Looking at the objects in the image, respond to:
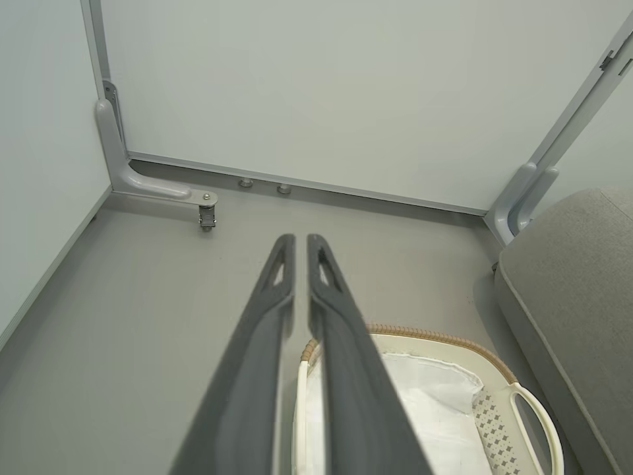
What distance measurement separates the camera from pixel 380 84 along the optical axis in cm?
70.0

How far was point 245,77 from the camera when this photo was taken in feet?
2.22

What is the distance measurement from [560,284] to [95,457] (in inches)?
29.91

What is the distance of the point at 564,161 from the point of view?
2.745ft

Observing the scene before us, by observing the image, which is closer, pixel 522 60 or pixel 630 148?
pixel 522 60

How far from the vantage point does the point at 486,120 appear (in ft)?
2.50

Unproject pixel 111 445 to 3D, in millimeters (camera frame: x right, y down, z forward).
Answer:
(-284, 290, 406)

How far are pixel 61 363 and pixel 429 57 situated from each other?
868mm

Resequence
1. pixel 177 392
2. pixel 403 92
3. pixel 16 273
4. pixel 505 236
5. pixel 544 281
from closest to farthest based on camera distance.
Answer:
pixel 16 273, pixel 177 392, pixel 544 281, pixel 403 92, pixel 505 236

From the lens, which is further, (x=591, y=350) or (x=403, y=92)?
(x=403, y=92)

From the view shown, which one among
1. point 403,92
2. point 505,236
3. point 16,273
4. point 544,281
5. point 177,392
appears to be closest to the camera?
point 16,273

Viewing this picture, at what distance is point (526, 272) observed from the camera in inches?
24.73

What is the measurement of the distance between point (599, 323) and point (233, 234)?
695mm

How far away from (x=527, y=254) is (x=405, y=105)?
39.6cm

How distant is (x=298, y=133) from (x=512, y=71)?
18.29 inches

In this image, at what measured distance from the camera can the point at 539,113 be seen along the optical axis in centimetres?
75.4

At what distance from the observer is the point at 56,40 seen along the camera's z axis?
423mm

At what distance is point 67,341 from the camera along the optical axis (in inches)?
19.35

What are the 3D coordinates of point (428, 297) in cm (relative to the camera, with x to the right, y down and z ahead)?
(25.7, 13.9, 75.5)

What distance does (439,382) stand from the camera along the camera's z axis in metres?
0.52

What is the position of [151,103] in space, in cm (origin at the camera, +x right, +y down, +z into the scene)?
(-37.0, -30.1, 70.3)

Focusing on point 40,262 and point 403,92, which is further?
point 403,92

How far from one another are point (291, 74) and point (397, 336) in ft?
1.81
